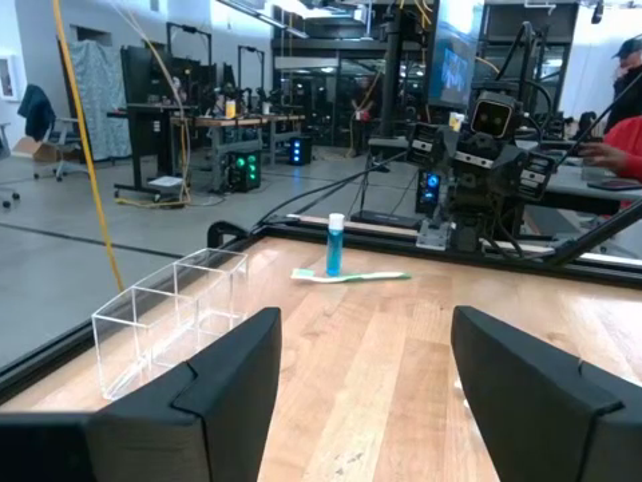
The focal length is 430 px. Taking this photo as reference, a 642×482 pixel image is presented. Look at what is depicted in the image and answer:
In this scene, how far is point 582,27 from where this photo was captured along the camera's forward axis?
14.537 feet

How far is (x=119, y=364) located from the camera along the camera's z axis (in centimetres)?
40.6

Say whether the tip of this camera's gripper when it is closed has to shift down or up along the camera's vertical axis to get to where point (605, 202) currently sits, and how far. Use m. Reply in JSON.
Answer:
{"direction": "up", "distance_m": 0.119}

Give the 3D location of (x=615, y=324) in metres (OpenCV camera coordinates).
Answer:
(0.369, 0.105, 0.533)

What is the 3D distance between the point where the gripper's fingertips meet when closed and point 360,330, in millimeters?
395

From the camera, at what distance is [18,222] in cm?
350.1

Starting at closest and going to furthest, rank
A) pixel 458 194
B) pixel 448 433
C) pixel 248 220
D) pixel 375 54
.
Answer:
pixel 448 433, pixel 458 194, pixel 248 220, pixel 375 54

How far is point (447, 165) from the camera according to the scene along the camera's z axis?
538 millimetres

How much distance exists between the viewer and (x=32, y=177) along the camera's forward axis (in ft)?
16.390

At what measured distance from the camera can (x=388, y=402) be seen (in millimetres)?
373

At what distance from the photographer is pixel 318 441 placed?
0.325m

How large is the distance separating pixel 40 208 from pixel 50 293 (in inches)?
78.61

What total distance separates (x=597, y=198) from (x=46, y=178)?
5653mm

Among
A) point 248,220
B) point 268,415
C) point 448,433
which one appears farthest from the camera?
point 248,220

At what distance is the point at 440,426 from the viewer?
348mm

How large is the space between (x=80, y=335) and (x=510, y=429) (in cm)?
44.4

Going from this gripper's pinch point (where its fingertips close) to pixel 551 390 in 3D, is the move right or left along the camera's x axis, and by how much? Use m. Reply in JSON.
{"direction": "right", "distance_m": 0.024}

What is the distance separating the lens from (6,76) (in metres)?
4.604

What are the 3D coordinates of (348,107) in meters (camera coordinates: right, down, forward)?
(0.349, -1.691, 5.518)

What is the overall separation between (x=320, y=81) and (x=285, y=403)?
5.487 m

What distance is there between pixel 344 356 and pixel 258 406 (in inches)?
14.55

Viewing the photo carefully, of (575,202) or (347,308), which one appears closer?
(347,308)

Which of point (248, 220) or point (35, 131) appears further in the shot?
point (35, 131)

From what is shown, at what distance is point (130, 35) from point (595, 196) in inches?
206.12

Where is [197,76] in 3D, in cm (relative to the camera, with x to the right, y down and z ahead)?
(-129.2, -171.1, 453.3)

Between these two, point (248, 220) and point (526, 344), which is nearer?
point (526, 344)

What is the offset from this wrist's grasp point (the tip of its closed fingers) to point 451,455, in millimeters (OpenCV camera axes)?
(86, 139, 208)
